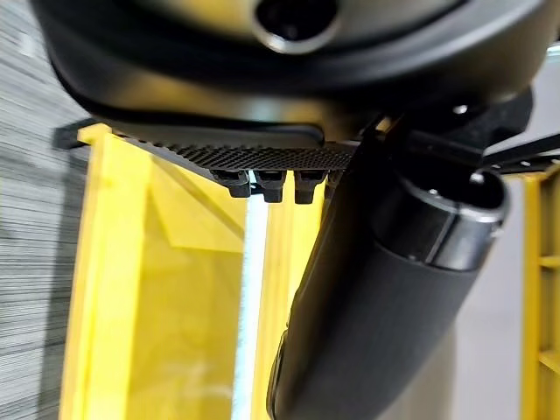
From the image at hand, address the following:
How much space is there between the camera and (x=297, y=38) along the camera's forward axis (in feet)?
0.143

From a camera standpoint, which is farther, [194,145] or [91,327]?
[91,327]

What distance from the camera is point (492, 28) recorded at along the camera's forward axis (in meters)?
0.036

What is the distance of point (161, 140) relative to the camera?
0.068 m

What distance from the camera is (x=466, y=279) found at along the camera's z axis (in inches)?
2.30

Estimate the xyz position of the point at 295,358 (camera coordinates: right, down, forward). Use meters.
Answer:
(0.001, 0.043, 0.081)

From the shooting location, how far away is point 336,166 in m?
0.091

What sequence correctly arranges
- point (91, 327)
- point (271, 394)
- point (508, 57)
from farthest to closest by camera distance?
1. point (91, 327)
2. point (271, 394)
3. point (508, 57)

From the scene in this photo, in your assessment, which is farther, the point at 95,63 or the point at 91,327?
the point at 91,327

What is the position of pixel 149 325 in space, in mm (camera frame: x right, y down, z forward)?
(-311, 229, 572)

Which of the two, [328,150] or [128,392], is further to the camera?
[128,392]

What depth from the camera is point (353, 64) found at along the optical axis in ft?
0.151

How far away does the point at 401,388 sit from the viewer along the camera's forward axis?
74 millimetres

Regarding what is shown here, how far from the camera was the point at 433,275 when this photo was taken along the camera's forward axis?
0.187ft

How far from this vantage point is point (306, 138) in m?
0.062

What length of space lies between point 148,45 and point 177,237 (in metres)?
0.632

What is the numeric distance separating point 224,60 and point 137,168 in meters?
0.579

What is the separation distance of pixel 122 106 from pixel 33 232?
689mm

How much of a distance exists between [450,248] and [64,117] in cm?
77.4

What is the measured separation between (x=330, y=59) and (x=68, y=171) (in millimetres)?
742

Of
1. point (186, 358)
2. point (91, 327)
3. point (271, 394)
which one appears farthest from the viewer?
point (186, 358)

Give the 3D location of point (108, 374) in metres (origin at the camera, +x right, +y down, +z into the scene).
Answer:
(-0.351, 0.295, 0.497)
